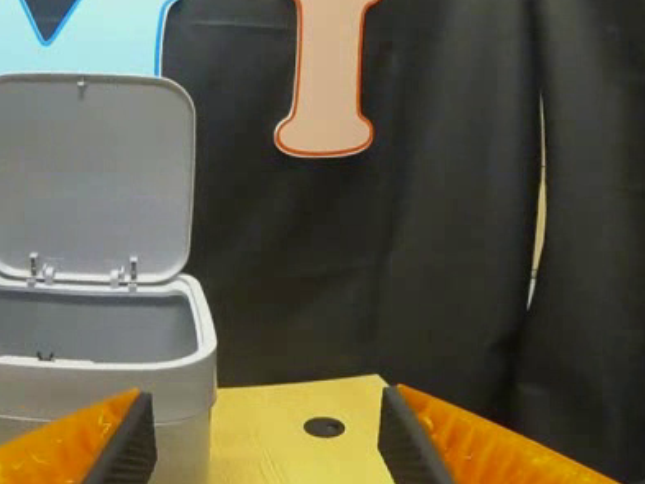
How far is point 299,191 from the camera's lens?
0.71 m

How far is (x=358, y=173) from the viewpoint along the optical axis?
0.74 metres

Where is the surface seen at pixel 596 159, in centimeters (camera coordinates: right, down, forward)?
(38.3, -11.5, 64.6)

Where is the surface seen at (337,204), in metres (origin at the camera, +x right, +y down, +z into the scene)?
(0.022, -0.061, 0.748)

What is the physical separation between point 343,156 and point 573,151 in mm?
333

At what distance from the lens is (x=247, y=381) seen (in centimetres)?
78.0

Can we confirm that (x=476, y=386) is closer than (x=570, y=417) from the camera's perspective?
No

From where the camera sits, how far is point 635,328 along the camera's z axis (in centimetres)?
61.5

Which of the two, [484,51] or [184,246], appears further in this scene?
[484,51]

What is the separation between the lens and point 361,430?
65.3 centimetres

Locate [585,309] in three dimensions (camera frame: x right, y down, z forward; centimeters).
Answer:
(37.9, 12.0, 68.4)

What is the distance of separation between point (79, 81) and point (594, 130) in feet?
2.10

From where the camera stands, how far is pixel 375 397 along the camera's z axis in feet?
2.48

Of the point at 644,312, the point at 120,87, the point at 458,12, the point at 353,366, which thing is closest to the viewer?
the point at 120,87

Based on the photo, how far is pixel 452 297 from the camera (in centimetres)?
81.0

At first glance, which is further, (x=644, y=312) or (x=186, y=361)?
(x=644, y=312)

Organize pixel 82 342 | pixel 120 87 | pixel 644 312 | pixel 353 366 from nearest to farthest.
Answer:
pixel 120 87, pixel 82 342, pixel 644 312, pixel 353 366

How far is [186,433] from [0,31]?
54.6cm

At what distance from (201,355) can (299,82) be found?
48.4cm

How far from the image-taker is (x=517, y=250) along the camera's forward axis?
0.77 metres

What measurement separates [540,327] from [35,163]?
0.73m

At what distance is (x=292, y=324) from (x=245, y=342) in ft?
0.25

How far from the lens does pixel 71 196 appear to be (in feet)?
1.28
